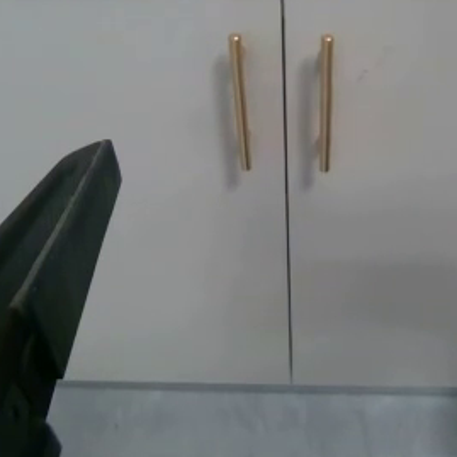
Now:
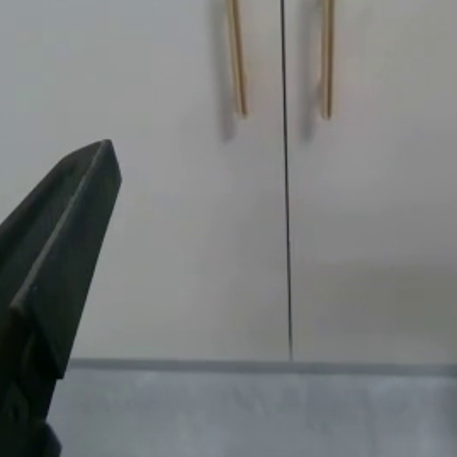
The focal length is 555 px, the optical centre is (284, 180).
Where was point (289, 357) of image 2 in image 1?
[289, 378]
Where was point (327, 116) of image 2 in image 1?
[325, 169]
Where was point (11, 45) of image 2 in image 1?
[30, 102]
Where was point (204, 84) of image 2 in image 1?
[211, 138]
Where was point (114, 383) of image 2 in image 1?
[122, 401]
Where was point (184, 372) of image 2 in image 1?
[189, 391]
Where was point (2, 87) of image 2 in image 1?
[21, 139]
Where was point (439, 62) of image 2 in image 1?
[429, 120]
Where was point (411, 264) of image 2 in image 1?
[406, 297]
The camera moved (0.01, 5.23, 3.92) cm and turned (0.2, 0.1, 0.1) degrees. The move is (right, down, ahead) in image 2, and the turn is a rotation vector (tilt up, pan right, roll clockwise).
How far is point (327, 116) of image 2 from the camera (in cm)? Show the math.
In image 1: (325, 169)
Lens distortion: small
Corrected for the turn = (325, 169) rotated by (-0.2, -0.1, -0.1) degrees = (324, 171)
Parallax in y = 171 - 116 = 55 px
Pixels from centre = 171 - 180 = -9 px
Depth = (focal length · move down - pixels from centre · move ahead) / parallax = (555 · 5.23 - (-9) · 3.92) / 55 = (2902.65 - (-35.28)) / 55 = 2937.93 / 55 = 53.4 cm
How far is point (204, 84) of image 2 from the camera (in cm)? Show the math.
In image 1: (211, 138)
Lens distortion: small
Corrected for the turn = (211, 138) rotated by (-0.2, -0.1, -0.1) degrees = (210, 140)
Parallax in y = 140 - 84 = 56 px
Pixels from centre = 140 - 180 = -40 px
Depth = (focal length · move down - pixels from centre · move ahead) / parallax = (555 · 5.23 - (-40) · 3.92) / 56 = (2902.65 - (-156.8)) / 56 = 3059.45 / 56 = 54.6 cm
